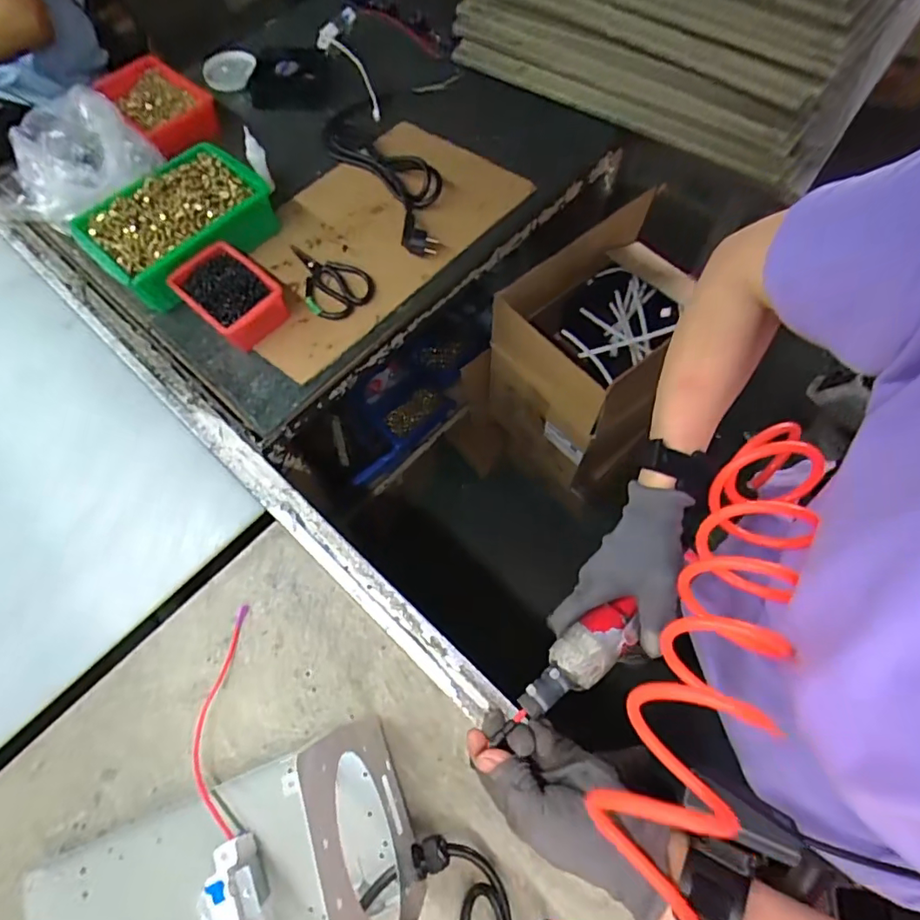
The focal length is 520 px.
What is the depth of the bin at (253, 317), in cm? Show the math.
Edge pixels: (192, 257), (274, 331)
Actual size ≈ 15.2 cm
Apparent size = √((274 - 192)² + (331 - 257)²) = 110 px
Distance from the camera = focal length · actual size / apparent size = 520 · 15.2 / 110 = 71.9 cm
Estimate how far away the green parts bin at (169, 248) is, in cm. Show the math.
Edge pixels: (109, 275), (252, 170)
Actual size ≈ 26.9 cm
Apparent size = √((252 - 109)² + (275 - 170)²) = 177 px
Distance from the camera = focal length · actual size / apparent size = 520 · 26.9 / 177 = 79.0 cm
